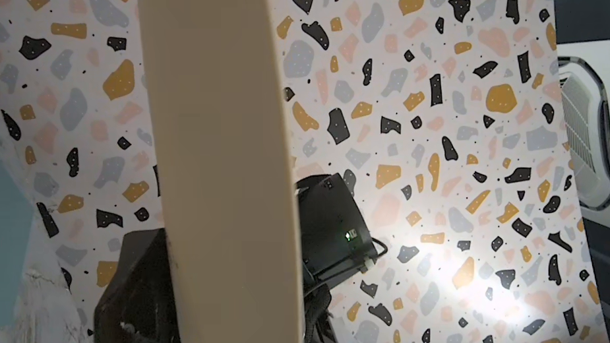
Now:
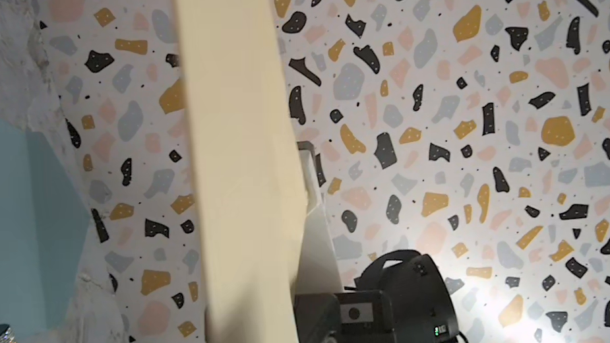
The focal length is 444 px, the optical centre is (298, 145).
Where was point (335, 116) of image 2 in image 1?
[287, 94]
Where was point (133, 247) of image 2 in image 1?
[85, 239]
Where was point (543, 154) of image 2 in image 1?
[488, 121]
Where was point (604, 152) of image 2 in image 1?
[544, 117]
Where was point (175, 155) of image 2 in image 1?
[124, 142]
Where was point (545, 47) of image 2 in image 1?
[486, 18]
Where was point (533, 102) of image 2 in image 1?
[477, 72]
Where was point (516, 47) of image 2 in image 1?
[459, 18]
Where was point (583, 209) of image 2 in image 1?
[526, 172]
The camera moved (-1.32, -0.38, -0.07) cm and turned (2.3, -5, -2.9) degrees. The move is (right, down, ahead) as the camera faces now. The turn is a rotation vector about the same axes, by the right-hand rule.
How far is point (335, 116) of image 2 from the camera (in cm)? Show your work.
In image 1: (287, 94)
Lens distortion: small
Corrected for the turn = (287, 94) rotated by (-2.3, 5, 2.9) degrees = (328, 112)
Disparity in x = 328 − 335 = -7 px, too small to triangulate
Depth ≈ 74.2 cm
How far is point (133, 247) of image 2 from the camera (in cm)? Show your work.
In image 1: (85, 239)
Lens distortion: small, but non-square pixels can throw off triangulation
Depth ≈ 72.2 cm
